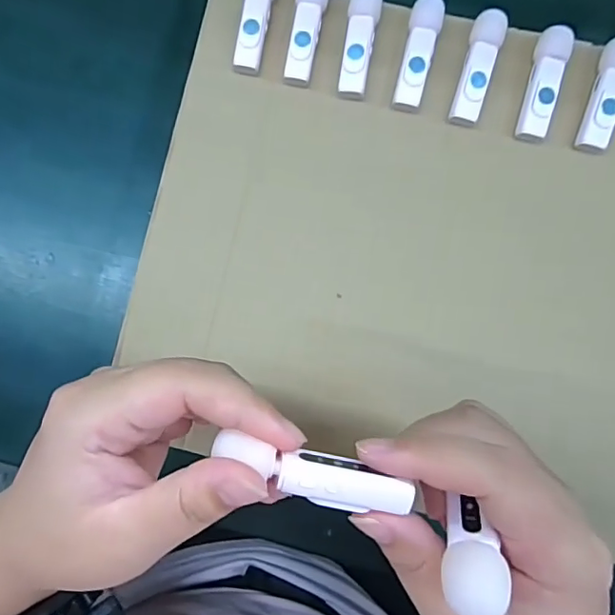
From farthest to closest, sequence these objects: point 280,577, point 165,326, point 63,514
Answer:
1. point 280,577
2. point 165,326
3. point 63,514

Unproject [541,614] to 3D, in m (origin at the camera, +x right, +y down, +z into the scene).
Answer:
(0.075, 0.100, 0.179)

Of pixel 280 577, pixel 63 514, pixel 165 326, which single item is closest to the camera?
pixel 63 514

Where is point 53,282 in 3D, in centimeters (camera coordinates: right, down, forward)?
(-17.4, -1.7, 35.2)

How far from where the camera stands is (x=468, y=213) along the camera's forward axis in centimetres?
34.3

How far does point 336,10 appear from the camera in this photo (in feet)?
1.121

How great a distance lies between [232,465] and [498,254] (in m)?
0.246

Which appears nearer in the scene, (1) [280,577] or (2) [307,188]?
(2) [307,188]

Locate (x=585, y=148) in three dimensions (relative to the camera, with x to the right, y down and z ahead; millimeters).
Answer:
(161, -93, 338)

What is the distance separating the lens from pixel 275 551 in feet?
1.345

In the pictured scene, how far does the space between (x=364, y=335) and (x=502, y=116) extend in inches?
6.14

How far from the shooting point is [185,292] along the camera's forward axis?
327mm

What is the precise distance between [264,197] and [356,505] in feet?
0.693

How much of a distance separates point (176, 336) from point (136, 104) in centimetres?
16.3

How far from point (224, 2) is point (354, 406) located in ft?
0.865

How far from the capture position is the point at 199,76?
33.8cm

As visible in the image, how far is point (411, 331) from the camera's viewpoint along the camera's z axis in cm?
33.9

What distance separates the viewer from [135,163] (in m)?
0.357

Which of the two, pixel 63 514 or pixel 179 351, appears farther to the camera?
pixel 179 351

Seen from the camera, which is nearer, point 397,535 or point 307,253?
point 397,535

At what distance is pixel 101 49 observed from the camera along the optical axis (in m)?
0.368

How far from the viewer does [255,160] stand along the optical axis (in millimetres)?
338

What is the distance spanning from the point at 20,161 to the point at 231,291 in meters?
0.181
